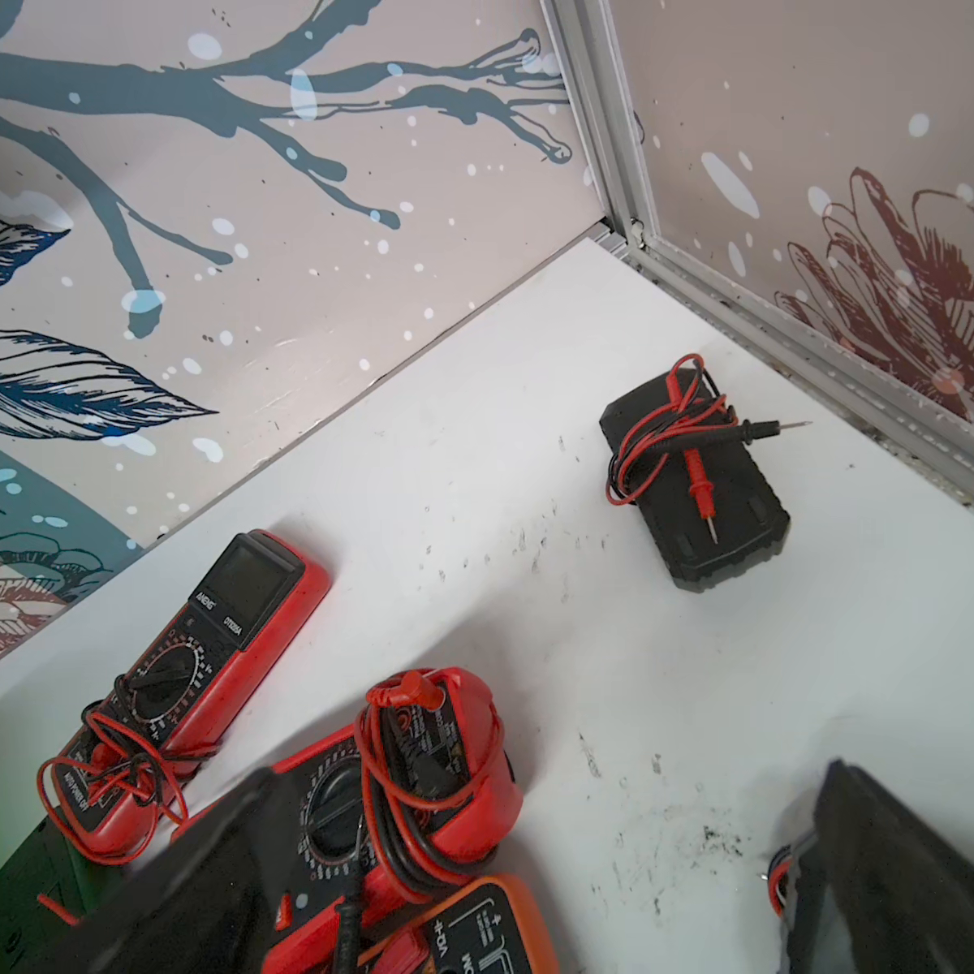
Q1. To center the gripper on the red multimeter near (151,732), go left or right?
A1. left

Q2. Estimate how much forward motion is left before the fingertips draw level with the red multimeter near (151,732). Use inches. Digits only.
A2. 7

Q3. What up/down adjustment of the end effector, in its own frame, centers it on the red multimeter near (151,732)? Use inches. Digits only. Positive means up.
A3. -7

